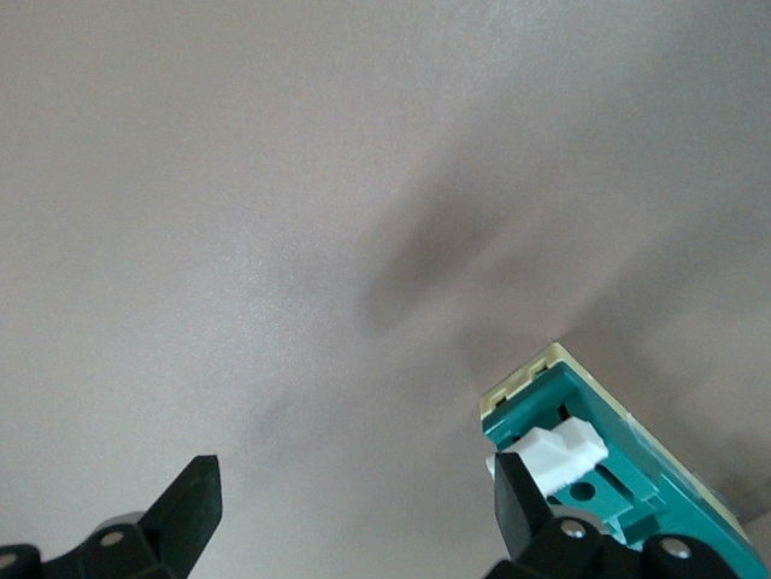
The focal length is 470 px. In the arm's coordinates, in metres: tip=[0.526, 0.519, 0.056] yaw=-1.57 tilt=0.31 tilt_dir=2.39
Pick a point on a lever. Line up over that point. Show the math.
Lever: pixel (557, 452)
Where the gripper would land: (389, 380)
Gap right in the image ~ 0.068 m
Gap up in the image ~ 0.008 m (measured parallel to the ground, though from here the point appears below the landing spot)
Image right, in the arm's axes = (cos(yaw), sin(yaw)) = (cos(-1.57), sin(-1.57)) = (0.001, -1.000)
Image up, in the arm's axes = (-sin(yaw), cos(yaw)) = (1.000, 0.001)
Move = gap right * image right + gap up * image up = 0.068 * (0.001, -1.000) + 0.008 * (1.000, 0.001) = (0.008, -0.068) m
New position = tip + move = (0.526, 0.519) + (0.008, -0.068) = (0.534, 0.451) m
Distance to move = sqrt(0.008**2 + (-0.068)**2) = 0.068 m
Lined up before moving (within 0.02 m)? 0.068 >= 0.02, so no
